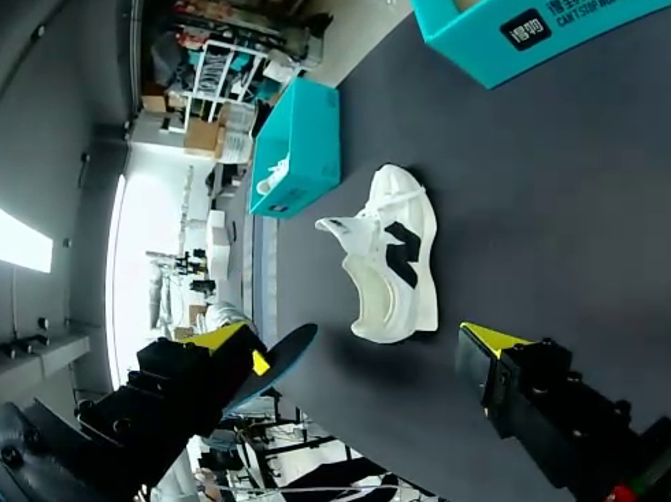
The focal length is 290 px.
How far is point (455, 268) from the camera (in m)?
0.397
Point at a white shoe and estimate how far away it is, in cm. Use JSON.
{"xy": [386, 241], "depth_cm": 41.2}
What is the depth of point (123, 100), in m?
3.311
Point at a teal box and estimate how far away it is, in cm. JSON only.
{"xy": [301, 129], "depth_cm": 66.6}
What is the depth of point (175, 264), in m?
1.589
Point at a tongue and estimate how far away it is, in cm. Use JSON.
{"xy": [353, 234], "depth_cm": 38.7}
